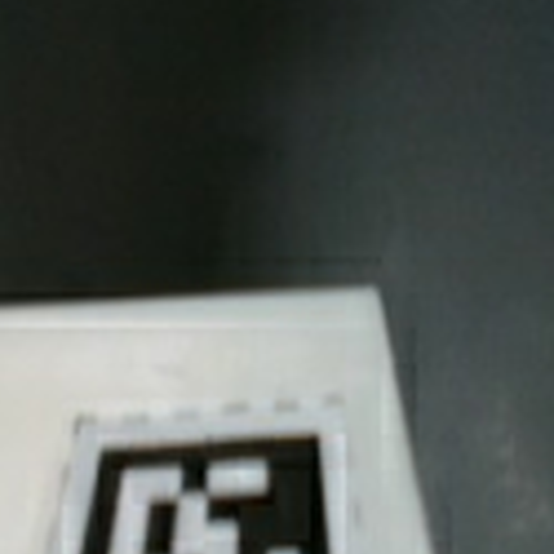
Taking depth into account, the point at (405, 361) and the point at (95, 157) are 6.1 cm apart.
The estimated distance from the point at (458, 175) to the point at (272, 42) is 3.6 cm.
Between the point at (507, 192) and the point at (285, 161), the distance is 4.0 cm.
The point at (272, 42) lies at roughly 12.0 cm from the camera.
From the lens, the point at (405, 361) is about 13.4 cm away.
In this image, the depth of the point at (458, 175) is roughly 12.6 cm.
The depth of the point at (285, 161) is 12.5 cm.
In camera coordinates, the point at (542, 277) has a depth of 13.0 cm.
